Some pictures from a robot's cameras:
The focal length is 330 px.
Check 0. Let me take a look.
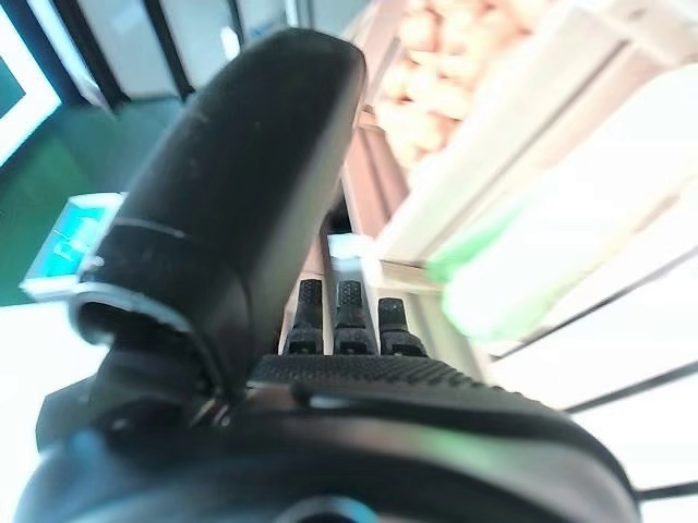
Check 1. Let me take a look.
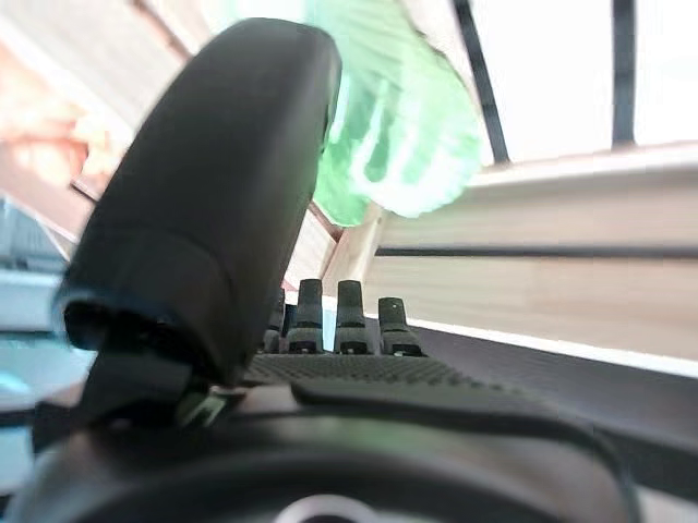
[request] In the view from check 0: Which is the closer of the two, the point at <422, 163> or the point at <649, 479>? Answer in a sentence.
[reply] Of the point at <422, 163> and the point at <649, 479>, the lower depth value goes to the point at <649, 479>.
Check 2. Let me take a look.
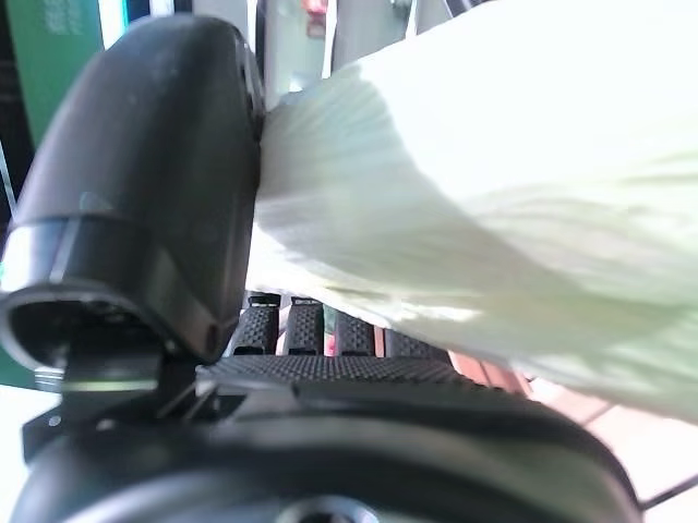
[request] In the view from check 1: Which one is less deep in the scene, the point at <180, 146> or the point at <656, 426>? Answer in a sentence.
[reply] In the comparison between the point at <180, 146> and the point at <656, 426>, the closer to the camera is the point at <180, 146>.
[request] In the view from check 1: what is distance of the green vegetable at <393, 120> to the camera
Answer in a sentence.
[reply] The camera is separated from the green vegetable at <393, 120> by 19.7 cm.
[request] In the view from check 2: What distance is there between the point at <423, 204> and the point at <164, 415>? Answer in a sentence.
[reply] Going straight from the point at <423, 204> to the point at <164, 415> covers 6.2 cm.
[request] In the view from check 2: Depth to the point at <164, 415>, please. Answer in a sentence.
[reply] In camera coordinates, the point at <164, 415> has a depth of 4.9 cm.
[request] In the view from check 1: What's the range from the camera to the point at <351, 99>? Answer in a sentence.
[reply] The camera is separated from the point at <351, 99> by 19.3 cm.
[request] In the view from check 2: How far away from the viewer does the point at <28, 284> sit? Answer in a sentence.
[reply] From where the picture was taken, the point at <28, 284> is about 4.5 cm away.
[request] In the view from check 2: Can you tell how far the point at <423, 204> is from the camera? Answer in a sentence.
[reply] Looking through the camera, the point at <423, 204> is about 7.1 cm away.
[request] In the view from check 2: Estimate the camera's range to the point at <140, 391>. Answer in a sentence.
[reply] The point at <140, 391> lies at roughly 5.0 cm from the camera.
